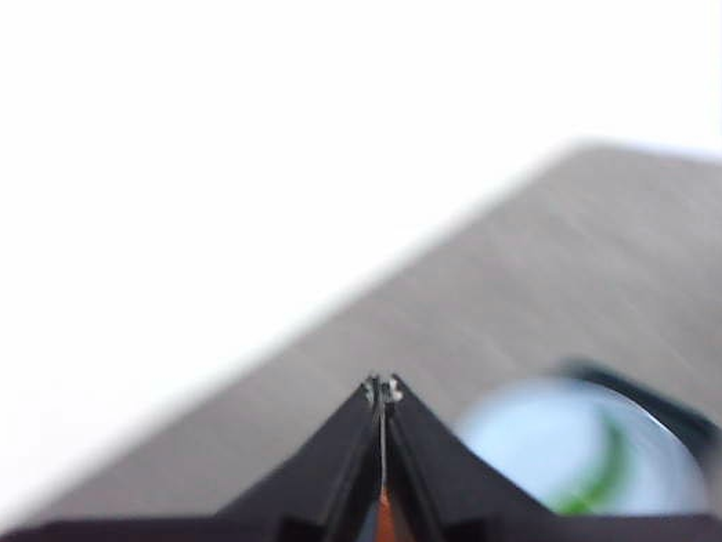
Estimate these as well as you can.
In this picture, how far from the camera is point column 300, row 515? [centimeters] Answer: Estimated at 7.8 cm.
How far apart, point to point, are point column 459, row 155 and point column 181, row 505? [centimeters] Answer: roughly 63.8 cm
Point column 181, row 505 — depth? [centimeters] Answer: About 65.6 cm from the camera.
